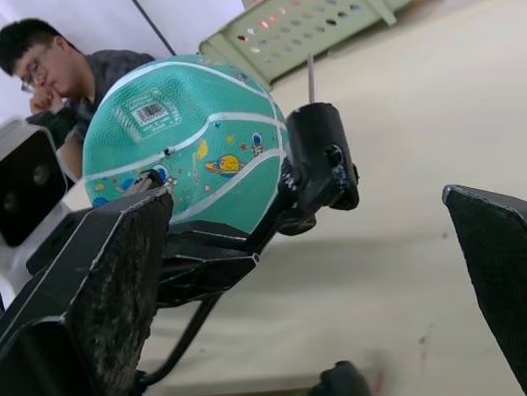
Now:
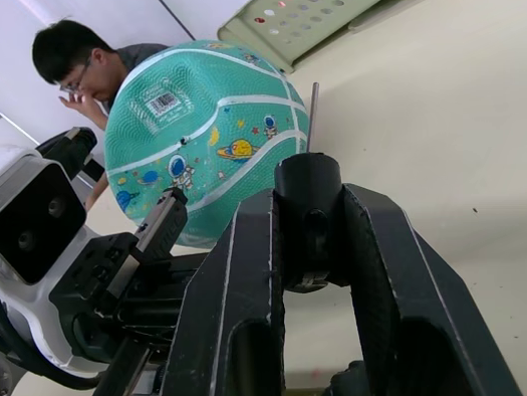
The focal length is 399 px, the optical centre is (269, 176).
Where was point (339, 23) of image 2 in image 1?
[319, 48]
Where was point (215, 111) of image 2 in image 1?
[204, 125]
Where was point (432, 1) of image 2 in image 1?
[407, 36]
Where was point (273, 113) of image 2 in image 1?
[261, 131]
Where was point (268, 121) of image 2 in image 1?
[256, 138]
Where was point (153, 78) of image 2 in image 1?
[142, 88]
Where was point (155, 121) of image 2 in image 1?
[139, 129]
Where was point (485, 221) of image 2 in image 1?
[458, 246]
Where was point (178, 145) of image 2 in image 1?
[161, 155]
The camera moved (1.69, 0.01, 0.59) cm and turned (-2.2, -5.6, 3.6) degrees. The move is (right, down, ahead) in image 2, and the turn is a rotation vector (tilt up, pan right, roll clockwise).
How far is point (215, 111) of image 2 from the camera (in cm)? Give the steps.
Match in image 1: (204, 125)
Lens distortion: small
Without the rotation = (204, 125) rotated by (2.2, 5.6, -3.6) degrees = (240, 113)
Shift in x = 240 - 215 = 25 px
Pixels from centre = 240 - 269 = -29 px
Depth = (focal length * move right - pixels from centre * move ahead) / shift = (399 * 1.69 - (-29) * 0.59) / 25 = (674.31 - (-17.11)) / 25 = 691.42 / 25 = 27.7 cm
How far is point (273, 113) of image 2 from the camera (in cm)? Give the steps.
Match in image 1: (261, 131)
Lens distortion: small
Without the rotation = (261, 131) rotated by (2.2, 5.6, -3.6) degrees = (297, 115)
Shift in x = 297 - 273 = 24 px
Pixels from centre = 297 - 269 = 28 px
Depth = (focal length * move right - pixels from centre * move ahead) / shift = (399 * 1.69 - 28 * 0.59) / 24 = (674.31 - 16.52) / 24 = 657.79 / 24 = 27.4 cm
